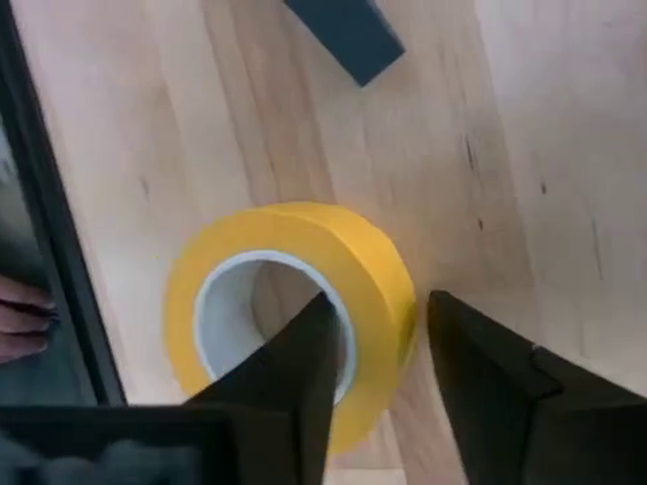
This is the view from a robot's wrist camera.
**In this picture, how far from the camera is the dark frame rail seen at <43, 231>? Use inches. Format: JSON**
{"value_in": 6.4}

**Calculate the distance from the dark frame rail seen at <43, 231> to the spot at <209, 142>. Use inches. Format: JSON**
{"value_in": 3.1}

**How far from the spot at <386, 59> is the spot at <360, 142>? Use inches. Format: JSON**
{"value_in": 0.9}

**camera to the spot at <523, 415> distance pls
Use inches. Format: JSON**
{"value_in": 2.4}

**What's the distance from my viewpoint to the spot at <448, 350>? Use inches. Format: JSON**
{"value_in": 3.5}

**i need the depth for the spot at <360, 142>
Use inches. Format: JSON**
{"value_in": 4.4}

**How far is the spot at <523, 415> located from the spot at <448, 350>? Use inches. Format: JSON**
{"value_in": 1.1}

